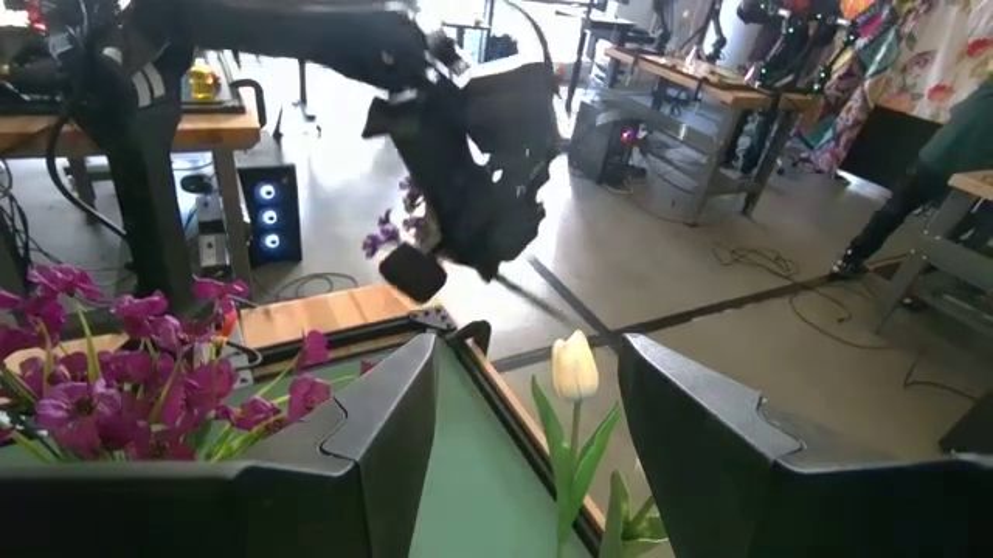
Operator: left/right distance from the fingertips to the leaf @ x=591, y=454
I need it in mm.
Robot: right: 60
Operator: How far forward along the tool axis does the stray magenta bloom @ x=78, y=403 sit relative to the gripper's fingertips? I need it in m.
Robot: 0.108
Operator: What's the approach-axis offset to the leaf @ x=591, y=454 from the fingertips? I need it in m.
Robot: 0.201
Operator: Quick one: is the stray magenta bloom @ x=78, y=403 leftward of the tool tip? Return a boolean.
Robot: true
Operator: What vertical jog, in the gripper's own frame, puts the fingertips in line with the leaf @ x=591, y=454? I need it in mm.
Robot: down: 196
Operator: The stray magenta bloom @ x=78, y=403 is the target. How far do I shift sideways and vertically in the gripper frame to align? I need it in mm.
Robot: left: 213; down: 89
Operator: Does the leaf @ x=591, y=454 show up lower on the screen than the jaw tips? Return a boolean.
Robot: true
